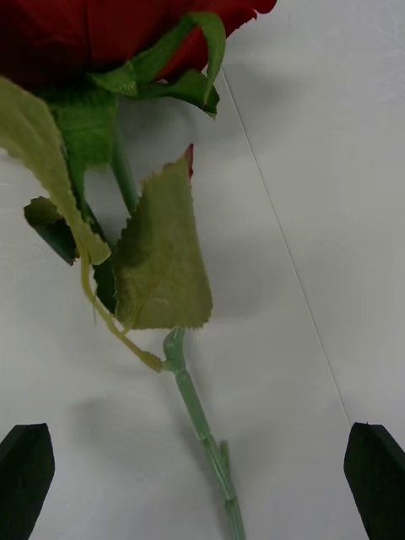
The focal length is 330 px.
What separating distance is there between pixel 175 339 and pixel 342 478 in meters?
0.101

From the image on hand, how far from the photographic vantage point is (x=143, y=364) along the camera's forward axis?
123 millimetres

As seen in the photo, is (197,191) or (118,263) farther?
(197,191)

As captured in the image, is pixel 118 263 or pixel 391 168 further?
pixel 391 168

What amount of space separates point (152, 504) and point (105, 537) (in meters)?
0.023

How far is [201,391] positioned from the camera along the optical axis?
0.128 meters

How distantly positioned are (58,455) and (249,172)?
12.7 centimetres

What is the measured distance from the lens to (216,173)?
11.4 centimetres

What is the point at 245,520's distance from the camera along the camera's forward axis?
0.141m

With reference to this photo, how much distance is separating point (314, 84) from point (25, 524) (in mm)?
157

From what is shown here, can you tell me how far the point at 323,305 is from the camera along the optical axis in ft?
0.421

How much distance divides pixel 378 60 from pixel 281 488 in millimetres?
172

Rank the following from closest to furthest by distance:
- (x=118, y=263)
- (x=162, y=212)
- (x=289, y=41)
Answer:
(x=162, y=212)
(x=118, y=263)
(x=289, y=41)

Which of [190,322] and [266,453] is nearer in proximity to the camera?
[190,322]

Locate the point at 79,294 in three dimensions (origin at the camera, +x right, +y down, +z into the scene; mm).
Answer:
(-42, 8, 115)

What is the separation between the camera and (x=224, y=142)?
0.369 ft

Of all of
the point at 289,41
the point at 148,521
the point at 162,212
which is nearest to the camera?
the point at 162,212

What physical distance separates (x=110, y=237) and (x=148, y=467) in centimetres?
9.2

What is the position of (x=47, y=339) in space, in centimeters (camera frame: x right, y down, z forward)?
(-5.4, 2.5, 11.6)

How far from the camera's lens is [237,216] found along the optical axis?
0.386ft

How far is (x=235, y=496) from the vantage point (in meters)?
0.136

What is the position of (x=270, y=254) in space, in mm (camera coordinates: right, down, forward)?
(26, -6, 122)

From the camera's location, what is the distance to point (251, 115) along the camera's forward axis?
11.2cm
